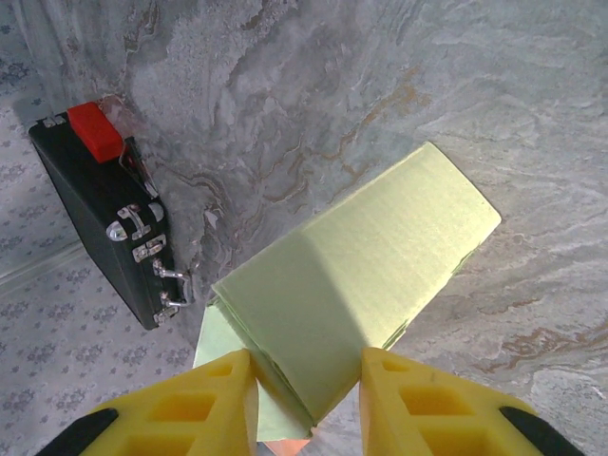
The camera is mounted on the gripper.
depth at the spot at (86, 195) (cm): 40.2
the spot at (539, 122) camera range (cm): 11.2
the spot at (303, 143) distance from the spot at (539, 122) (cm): 11.1
